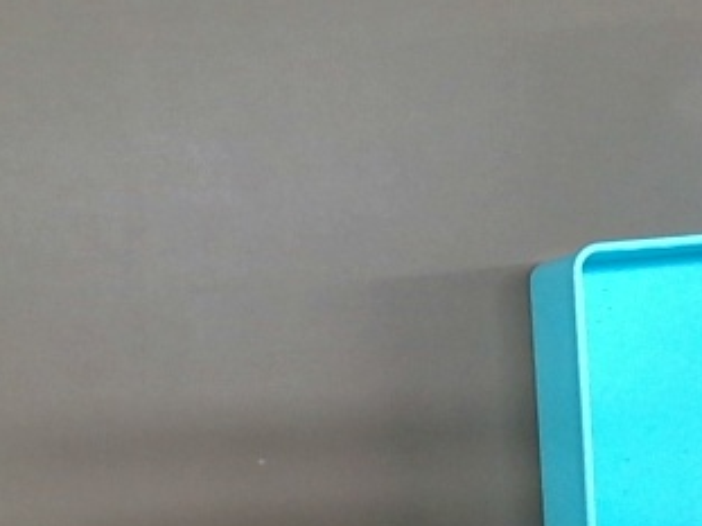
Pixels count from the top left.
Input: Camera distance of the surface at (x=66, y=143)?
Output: 56.2 centimeters
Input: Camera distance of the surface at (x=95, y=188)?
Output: 56.4 centimeters
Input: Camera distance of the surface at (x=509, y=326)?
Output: 60.0 centimeters
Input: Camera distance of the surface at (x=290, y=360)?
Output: 57.9 centimeters
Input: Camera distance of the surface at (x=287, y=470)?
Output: 57.6 centimeters
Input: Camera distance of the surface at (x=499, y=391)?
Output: 59.8 centimeters
